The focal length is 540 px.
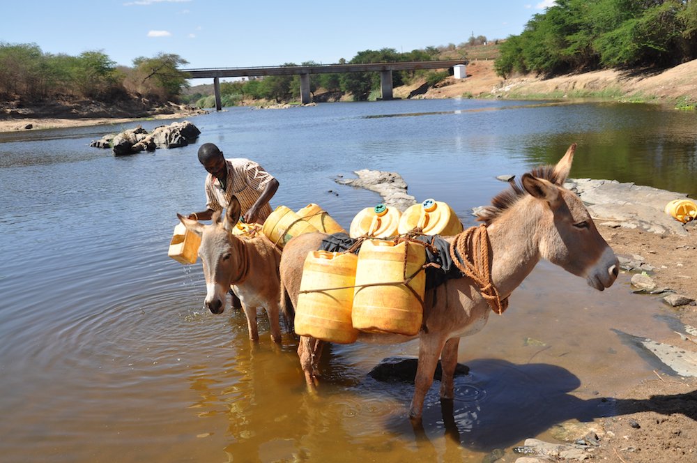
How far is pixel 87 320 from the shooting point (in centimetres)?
834

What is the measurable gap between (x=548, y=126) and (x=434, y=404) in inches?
1202

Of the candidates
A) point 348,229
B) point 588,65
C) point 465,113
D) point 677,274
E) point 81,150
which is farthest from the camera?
point 588,65

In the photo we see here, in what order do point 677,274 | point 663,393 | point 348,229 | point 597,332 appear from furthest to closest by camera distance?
point 348,229
point 677,274
point 597,332
point 663,393

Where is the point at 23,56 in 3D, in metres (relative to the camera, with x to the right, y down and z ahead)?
(-45.86, -24.62, 76.50)

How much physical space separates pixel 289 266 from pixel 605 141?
22397 millimetres

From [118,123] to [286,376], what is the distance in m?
74.2

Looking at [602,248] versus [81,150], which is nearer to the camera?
[602,248]

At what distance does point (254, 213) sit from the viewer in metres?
7.09

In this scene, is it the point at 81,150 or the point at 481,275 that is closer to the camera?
the point at 481,275

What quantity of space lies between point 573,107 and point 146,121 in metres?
54.2

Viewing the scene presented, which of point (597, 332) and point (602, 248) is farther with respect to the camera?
point (597, 332)

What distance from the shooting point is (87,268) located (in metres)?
11.1

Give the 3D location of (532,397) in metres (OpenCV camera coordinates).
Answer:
(1.83, 1.65, 5.37)

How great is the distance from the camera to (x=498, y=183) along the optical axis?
649 inches

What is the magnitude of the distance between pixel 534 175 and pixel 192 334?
535 cm

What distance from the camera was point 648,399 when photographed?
4.96 m

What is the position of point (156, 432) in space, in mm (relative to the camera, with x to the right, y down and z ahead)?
(-1904, 1994, 5379)

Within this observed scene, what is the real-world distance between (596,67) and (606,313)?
68.5 m

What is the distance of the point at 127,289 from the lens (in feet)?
31.4

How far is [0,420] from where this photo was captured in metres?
5.73

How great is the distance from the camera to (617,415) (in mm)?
4805

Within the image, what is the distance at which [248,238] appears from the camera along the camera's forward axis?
6.56 metres
